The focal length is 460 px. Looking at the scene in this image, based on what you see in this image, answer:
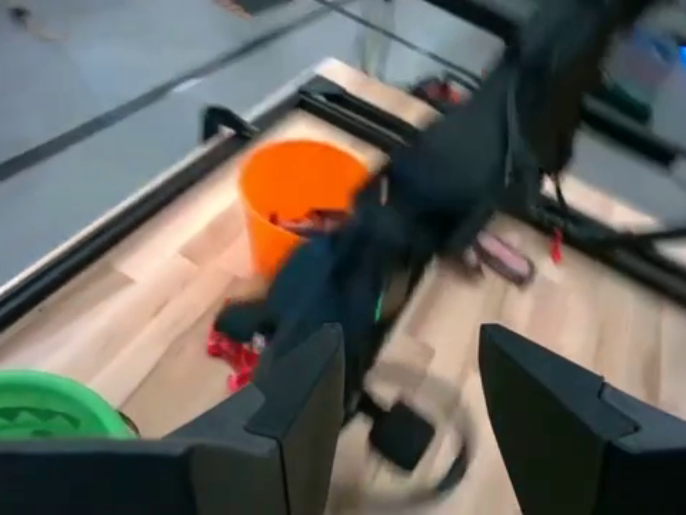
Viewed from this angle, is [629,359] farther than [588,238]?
No

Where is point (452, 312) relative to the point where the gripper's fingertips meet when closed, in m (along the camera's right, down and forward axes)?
(0.115, 0.046, 0.442)

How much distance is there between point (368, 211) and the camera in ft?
0.81

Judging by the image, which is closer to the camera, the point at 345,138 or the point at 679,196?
the point at 345,138

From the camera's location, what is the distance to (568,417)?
6.4 centimetres

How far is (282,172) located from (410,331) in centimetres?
23.1

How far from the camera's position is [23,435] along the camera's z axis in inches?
12.72

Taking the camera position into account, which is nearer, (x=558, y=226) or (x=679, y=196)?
(x=558, y=226)

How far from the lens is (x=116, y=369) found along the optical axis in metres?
0.44

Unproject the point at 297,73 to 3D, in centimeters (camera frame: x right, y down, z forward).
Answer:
(-23.1, -96.1, 244.3)

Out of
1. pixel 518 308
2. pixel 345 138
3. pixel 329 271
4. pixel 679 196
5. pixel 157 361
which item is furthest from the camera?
pixel 679 196

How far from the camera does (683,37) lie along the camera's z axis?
1.20 metres

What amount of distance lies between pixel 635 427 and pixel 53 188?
6.276 ft

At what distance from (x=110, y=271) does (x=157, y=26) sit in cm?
241.2

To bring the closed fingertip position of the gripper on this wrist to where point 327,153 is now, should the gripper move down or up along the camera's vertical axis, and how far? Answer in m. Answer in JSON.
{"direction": "up", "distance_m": 0.138}

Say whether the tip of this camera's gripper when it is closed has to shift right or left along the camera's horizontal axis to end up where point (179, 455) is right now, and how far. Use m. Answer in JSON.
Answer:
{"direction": "left", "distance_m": 0.029}

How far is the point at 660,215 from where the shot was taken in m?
2.24

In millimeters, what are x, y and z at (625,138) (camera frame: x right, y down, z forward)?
(548, -232, 862)

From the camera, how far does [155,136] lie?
1918 mm

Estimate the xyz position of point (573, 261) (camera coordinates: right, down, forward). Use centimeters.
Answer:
(33.6, 0.5, 65.2)

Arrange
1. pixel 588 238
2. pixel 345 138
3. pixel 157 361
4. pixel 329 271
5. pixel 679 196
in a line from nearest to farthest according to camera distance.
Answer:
pixel 329 271
pixel 157 361
pixel 588 238
pixel 345 138
pixel 679 196

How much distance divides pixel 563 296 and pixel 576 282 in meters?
0.04

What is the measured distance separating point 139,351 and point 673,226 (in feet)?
2.17

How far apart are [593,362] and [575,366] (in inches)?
21.49

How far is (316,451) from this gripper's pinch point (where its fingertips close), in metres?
0.04

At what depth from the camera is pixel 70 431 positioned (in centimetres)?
31.6

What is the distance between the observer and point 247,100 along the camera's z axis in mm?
2206
